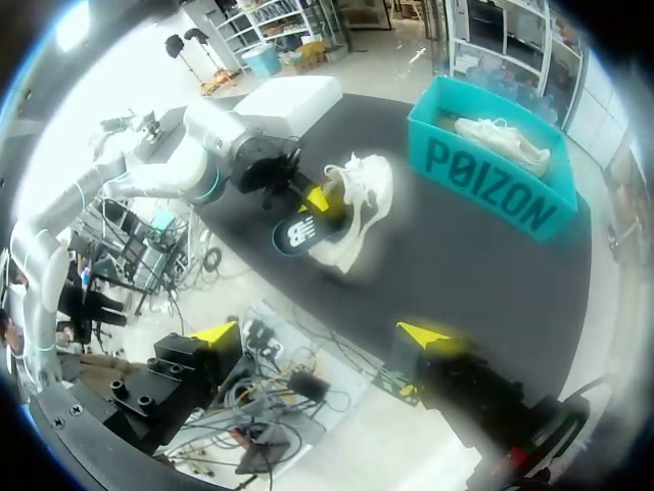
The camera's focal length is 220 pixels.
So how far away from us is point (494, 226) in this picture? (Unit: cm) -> 36.4
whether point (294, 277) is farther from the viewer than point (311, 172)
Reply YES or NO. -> NO.
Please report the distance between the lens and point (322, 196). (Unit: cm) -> 35.0
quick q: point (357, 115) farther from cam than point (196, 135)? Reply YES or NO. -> YES.
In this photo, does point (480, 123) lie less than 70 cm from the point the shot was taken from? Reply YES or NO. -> YES.
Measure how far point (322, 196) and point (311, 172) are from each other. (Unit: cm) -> 24.7
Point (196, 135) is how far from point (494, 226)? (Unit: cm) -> 66.4
